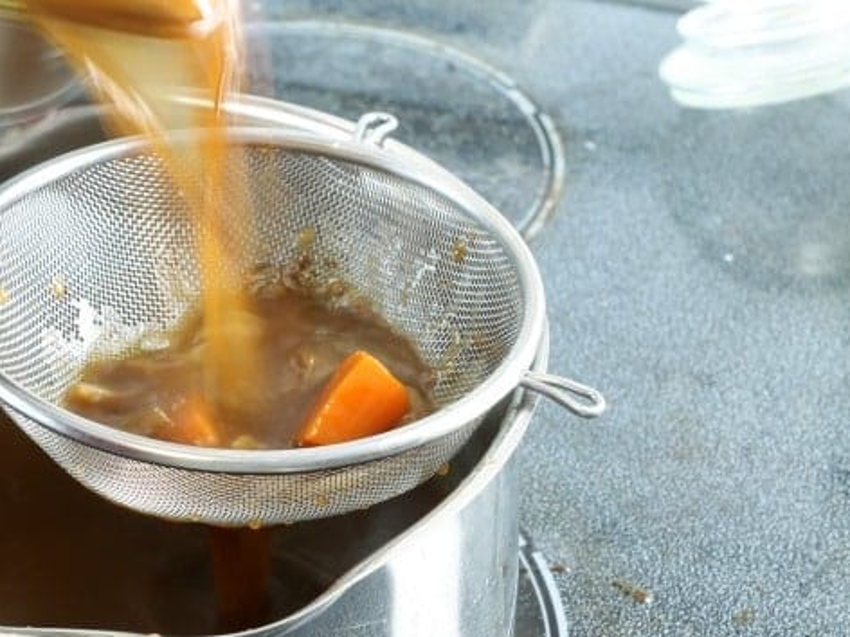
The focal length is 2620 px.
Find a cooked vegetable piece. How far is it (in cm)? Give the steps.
Position in the image: (355, 403)
Edges: (298, 441), (395, 376)
Span in pixels = √((395 − 298)² + (441 − 376)²) = 117 px
Actual span ≈ 3.2 cm
Distance = focal length × actual span ÷ span in pixels = 2620 × 3.2 ÷ 117 = 71.7 cm
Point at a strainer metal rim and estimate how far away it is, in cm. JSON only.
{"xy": [251, 457], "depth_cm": 65.5}
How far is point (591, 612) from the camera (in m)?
0.72
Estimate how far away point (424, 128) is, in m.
0.90
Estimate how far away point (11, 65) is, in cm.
74.9
